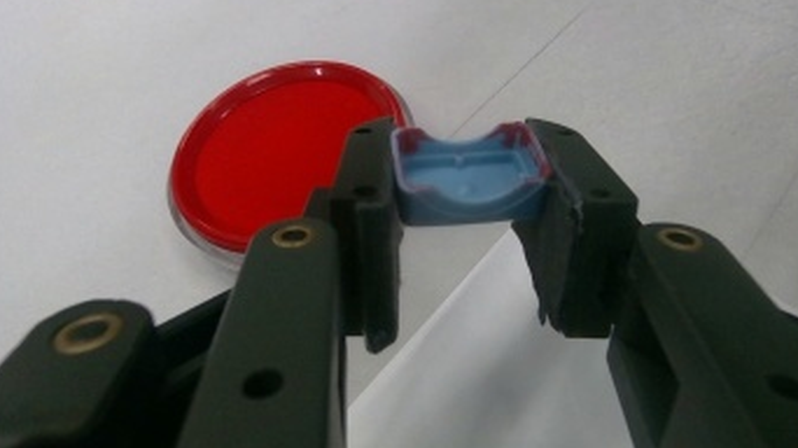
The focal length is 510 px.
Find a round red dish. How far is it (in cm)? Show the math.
Pixel: (262, 145)
Edges: (185, 220), (358, 70)
Span in pixels = √((358 - 185)² + (220 - 70)²) = 229 px
Physical span ≈ 7.4 cm
Distance = focal length · physical span / span in pixels = 510 · 7.4 / 229 = 16.5 cm
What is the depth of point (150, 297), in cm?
15.2
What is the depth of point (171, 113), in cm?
19.8
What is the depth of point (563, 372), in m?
0.124
